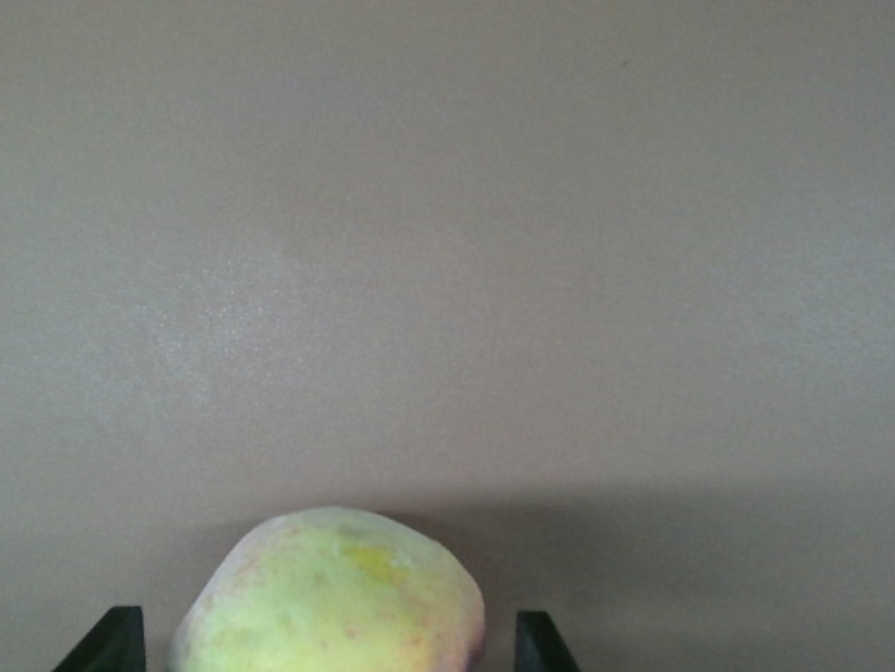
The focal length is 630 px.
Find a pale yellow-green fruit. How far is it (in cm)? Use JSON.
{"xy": [327, 649], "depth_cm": 11.5}
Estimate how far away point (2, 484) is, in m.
0.190
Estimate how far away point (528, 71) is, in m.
0.194
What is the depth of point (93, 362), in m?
0.192
